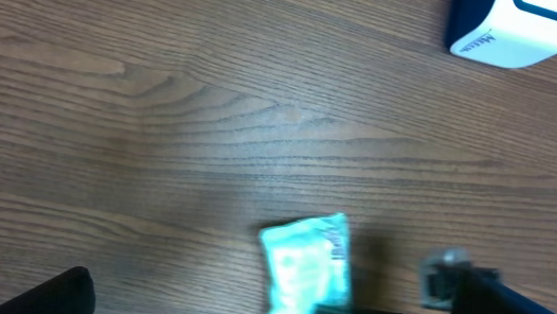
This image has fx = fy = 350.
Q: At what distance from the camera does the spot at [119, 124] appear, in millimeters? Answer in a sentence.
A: The depth of the spot at [119, 124] is 280mm.
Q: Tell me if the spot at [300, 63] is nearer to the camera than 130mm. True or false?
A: False
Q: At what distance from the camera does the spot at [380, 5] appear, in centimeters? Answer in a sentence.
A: The camera sees the spot at [380, 5] at a depth of 32.9cm.
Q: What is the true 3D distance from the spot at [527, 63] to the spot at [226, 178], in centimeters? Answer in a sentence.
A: A string stretched from the spot at [527, 63] to the spot at [226, 178] would measure 30.8cm.
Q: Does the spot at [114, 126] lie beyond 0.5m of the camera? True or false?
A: False
